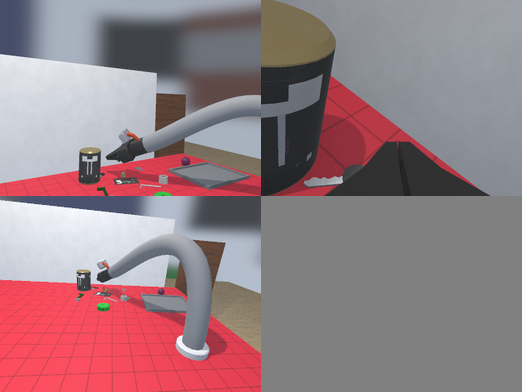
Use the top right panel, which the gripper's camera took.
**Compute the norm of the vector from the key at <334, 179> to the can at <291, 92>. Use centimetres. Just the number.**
9.4

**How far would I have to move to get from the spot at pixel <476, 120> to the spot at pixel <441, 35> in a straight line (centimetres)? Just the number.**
20.5

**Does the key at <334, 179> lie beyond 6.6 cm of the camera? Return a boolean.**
true

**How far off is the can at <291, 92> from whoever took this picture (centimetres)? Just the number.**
8.6

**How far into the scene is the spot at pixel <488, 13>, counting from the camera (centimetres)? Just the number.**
34.9

